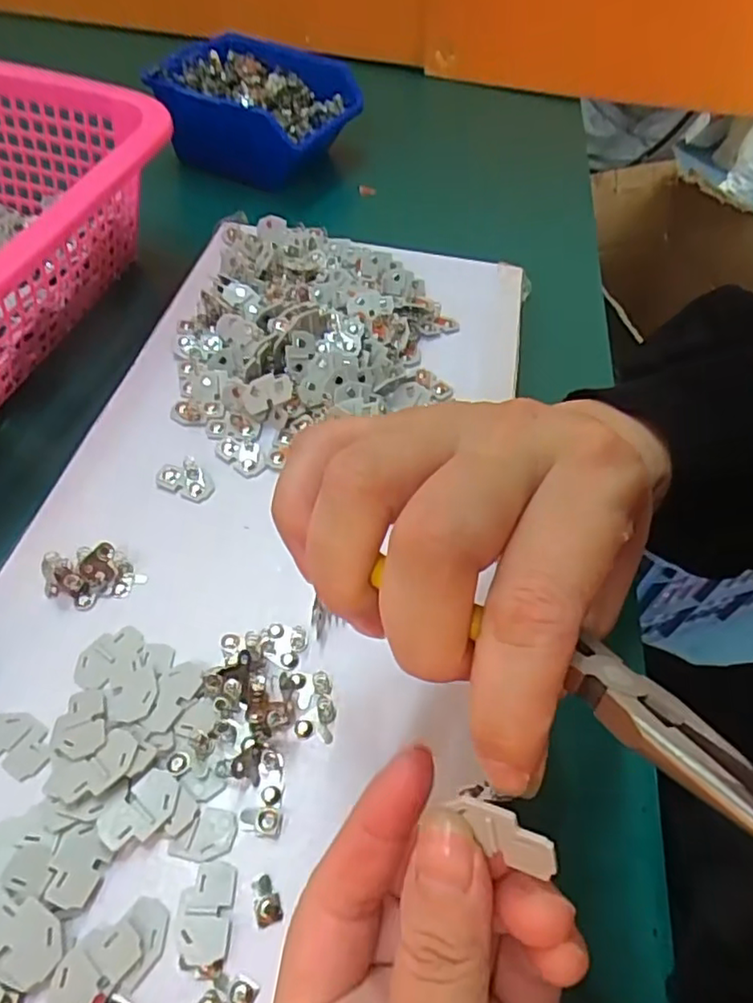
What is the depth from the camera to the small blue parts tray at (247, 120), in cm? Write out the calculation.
Edges: (142, 77), (338, 135)
Actual span parallel to the image plane: about 16.5 cm
Span in the image = sqrt((338 - 142)^2 + (135 - 77)^2) = 204 px
Focal length: about 640 px
Depth = focal length * actual span / span in the image = 640 * 16.5 / 204 = 51.8 cm
